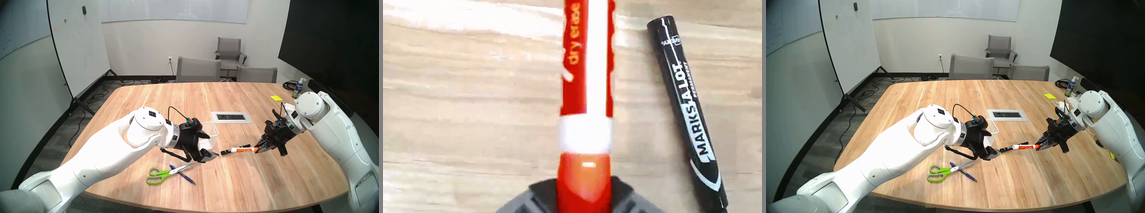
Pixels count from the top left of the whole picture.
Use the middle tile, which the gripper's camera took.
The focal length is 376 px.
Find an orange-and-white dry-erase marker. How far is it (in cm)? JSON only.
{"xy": [587, 41], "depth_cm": 11.3}
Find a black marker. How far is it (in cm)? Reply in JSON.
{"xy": [687, 110], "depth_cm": 23.7}
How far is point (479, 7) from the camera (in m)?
0.25
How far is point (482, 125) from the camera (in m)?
0.23
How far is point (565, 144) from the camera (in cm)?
10.9
